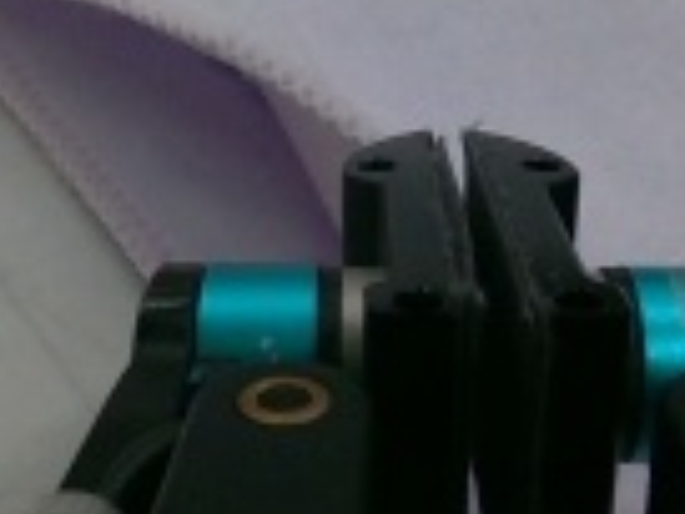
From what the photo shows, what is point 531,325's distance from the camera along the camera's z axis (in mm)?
79

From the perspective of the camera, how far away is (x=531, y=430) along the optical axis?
81mm

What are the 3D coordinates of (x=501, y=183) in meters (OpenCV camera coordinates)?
(0.014, -0.007, 0.097)

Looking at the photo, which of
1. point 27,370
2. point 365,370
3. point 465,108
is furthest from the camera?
point 465,108

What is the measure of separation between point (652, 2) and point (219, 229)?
0.098m

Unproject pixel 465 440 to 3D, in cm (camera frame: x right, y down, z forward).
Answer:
(0.9, 1.4, 8.4)

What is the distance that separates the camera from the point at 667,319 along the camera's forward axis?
0.082 m

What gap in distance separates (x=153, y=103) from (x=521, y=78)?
60 millimetres

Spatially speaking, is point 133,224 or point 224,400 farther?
point 133,224

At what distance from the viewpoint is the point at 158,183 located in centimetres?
14.1

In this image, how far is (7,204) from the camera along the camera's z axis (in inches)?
5.65

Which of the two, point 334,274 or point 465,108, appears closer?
point 334,274

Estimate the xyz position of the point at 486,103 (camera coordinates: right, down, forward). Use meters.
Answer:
(0.023, -0.024, 0.170)

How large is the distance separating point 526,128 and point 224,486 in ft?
0.376

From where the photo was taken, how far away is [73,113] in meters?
0.146

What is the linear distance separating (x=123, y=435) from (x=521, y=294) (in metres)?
0.030

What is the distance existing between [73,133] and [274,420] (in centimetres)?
8.4

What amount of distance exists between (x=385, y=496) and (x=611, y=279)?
24mm

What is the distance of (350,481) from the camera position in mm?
66

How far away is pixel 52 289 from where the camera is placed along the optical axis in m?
0.138

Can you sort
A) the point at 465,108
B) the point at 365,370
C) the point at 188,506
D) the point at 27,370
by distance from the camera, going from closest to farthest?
the point at 188,506 < the point at 365,370 < the point at 27,370 < the point at 465,108

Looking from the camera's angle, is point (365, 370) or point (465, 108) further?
point (465, 108)

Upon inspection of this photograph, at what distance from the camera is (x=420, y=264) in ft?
0.278
